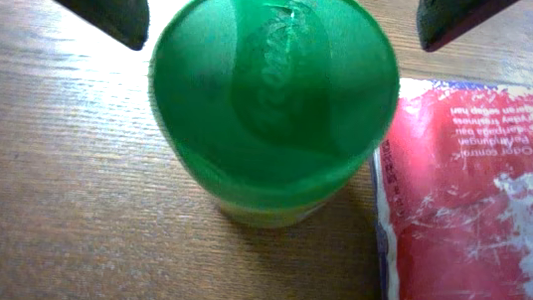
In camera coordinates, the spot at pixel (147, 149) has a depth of 164 millimeters.
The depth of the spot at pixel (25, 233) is 150 millimeters.
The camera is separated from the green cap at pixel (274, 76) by 79 millimeters.
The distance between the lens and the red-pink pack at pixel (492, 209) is 96 millimeters.
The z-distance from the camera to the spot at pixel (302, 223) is 153 millimeters.
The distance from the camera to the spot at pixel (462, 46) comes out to 191 millimeters.
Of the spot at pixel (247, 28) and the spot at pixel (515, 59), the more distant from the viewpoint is the spot at pixel (515, 59).
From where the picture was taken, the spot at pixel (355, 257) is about 148 millimeters away.
